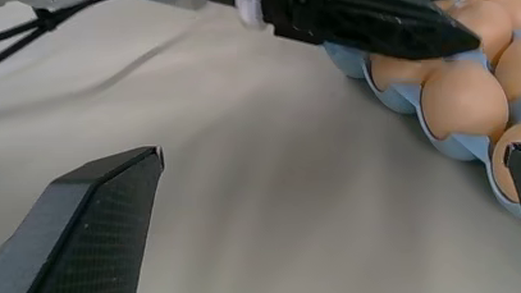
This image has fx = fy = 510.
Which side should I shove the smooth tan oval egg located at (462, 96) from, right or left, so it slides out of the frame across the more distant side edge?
right
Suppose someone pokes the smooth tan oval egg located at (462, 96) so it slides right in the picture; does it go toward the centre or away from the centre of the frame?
away from the centre
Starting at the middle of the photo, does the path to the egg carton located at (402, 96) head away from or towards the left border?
away from
